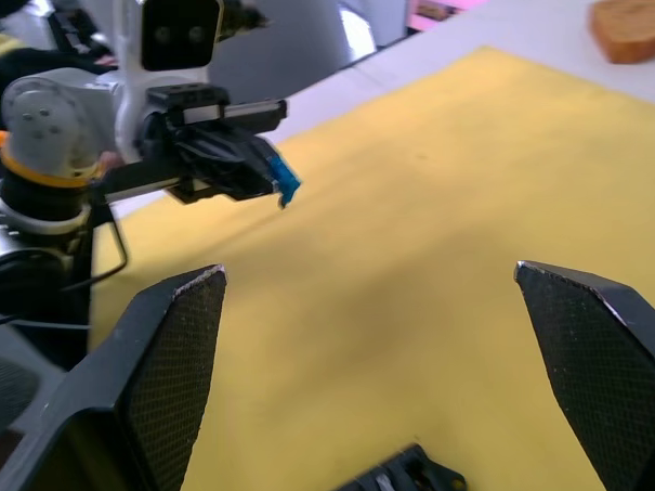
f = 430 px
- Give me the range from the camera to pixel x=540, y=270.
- 9.2 centimeters.
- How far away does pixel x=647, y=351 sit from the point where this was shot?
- 6.1 centimeters.
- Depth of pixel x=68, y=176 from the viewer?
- 29.7 centimeters.
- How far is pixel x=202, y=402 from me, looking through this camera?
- 8.6 centimeters.
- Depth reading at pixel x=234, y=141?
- 22.0 centimeters.
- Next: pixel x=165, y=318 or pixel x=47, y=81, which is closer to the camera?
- Pixel x=165, y=318.
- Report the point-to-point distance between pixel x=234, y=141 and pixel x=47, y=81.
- 14.3 centimeters.
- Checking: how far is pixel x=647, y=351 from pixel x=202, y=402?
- 7.8 centimeters.
